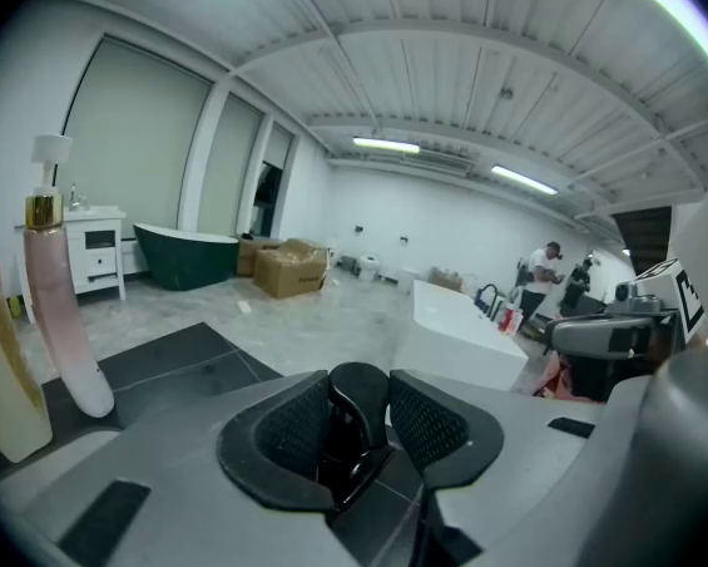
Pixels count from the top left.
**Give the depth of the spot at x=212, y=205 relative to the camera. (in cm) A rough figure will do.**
226 centimeters

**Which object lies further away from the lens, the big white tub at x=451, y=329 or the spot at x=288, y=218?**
The spot at x=288, y=218

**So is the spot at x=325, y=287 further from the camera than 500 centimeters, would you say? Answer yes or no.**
No

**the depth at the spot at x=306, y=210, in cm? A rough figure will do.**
408 centimeters

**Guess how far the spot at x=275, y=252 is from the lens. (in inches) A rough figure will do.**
92 inches

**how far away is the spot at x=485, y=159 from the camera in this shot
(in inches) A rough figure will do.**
106 inches

